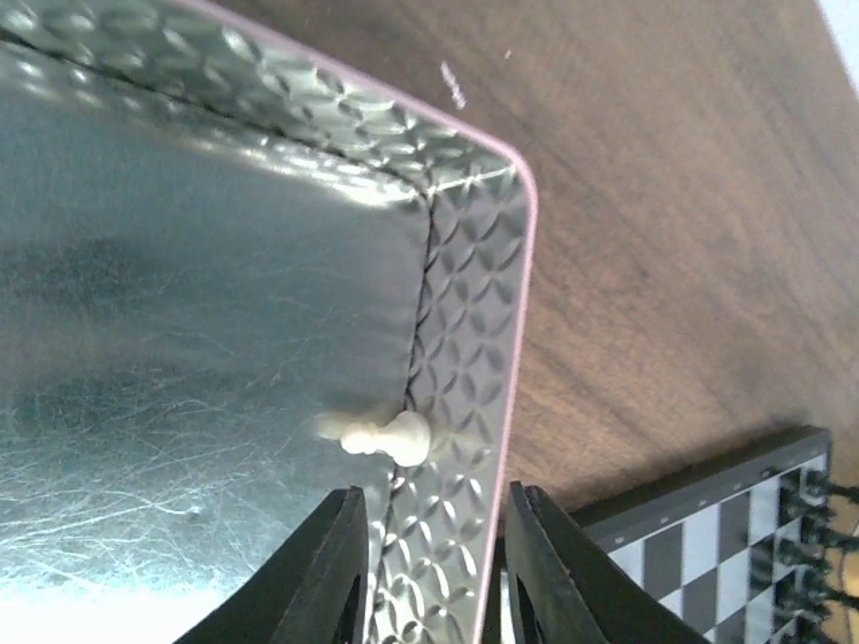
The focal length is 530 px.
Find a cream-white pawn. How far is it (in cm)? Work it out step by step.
Pixel: (404, 439)
Endpoints: (349, 424), (429, 445)
Size in pixels = √((429 − 349)² + (445 − 424)²) = 83 px
Real size ≈ 2.3 cm
Distance = focal length × real size / size in pixels = 530 × 2.3 / 83 = 14.7 cm
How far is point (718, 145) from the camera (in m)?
0.27
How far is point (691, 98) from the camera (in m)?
0.25
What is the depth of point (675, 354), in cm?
25.6
